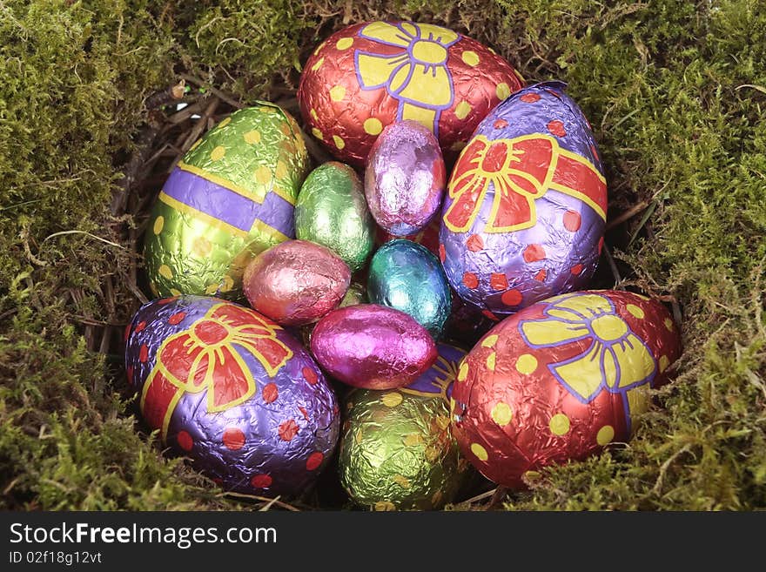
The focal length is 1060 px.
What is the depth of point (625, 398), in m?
0.274
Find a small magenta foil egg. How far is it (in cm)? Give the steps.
Position in the image: (405, 178)
Edge pixels: (400, 236), (409, 121)
Span in pixels = √((409 − 400)² + (236 − 121)²) = 115 px
Real span ≈ 3.3 cm
Distance from the camera = focal length × real span / span in pixels = 1060 × 3.3 / 115 = 30.4 cm
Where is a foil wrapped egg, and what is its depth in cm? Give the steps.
Position in the image: (525, 204)
Edge pixels: (495, 319), (556, 82)
Span in pixels = √((556 − 495)² + (319 − 82)²) = 245 px
Real span ≈ 6.9 cm
Distance from the camera = focal length × real span / span in pixels = 1060 × 6.9 / 245 = 29.9 cm
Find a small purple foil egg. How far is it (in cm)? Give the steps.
Position in the image: (231, 393)
Edge pixels: (136, 313), (320, 468)
Span in pixels = √((320 − 136)² + (468 − 313)²) = 241 px
Real span ≈ 6.5 cm
Distance from the camera = focal length × real span / span in pixels = 1060 × 6.5 / 241 = 28.6 cm
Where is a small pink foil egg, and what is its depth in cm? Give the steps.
Position in the image: (372, 346)
Edge pixels: (311, 339), (437, 354)
Span in pixels = √((437 − 311)² + (354 − 339)²) = 127 px
Real span ≈ 3.5 cm
Distance from the camera = focal length × real span / span in pixels = 1060 × 3.5 / 127 = 29.2 cm
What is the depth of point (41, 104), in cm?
30.2
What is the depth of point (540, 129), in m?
0.300
